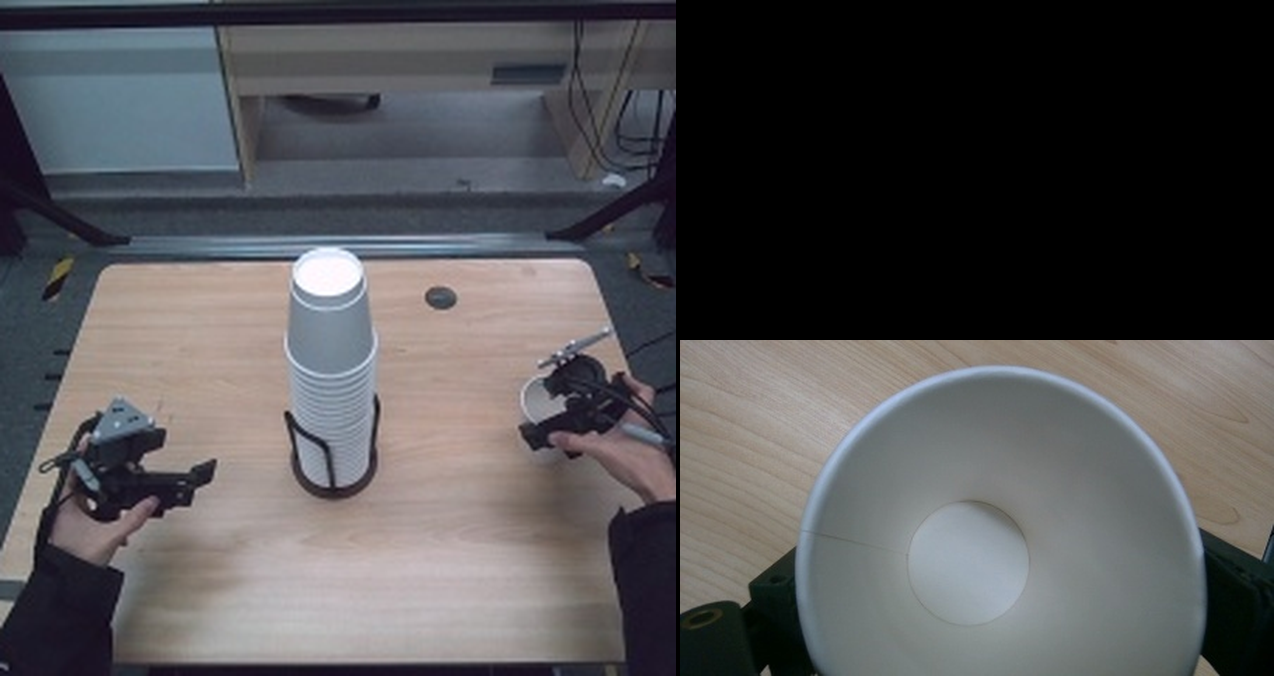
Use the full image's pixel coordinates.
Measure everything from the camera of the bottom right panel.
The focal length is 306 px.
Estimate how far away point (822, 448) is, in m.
0.153
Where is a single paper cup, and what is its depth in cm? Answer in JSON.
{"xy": [998, 543], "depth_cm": 12.5}
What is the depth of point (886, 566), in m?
0.092
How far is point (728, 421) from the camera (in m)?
0.150
